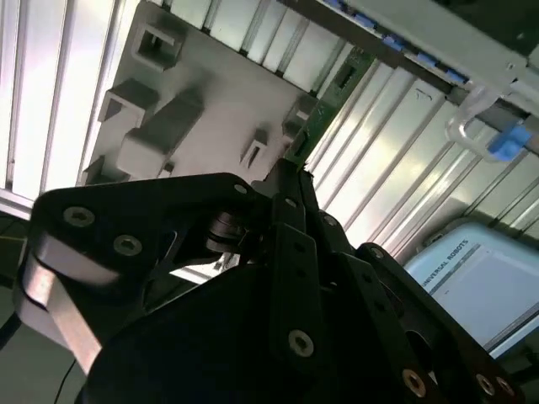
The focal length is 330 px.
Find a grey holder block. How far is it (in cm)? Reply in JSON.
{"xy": [157, 42], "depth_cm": 30.2}
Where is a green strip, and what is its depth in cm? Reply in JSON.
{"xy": [358, 62], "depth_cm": 15.4}
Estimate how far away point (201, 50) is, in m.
0.31
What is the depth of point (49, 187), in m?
0.41
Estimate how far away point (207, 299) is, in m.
0.07
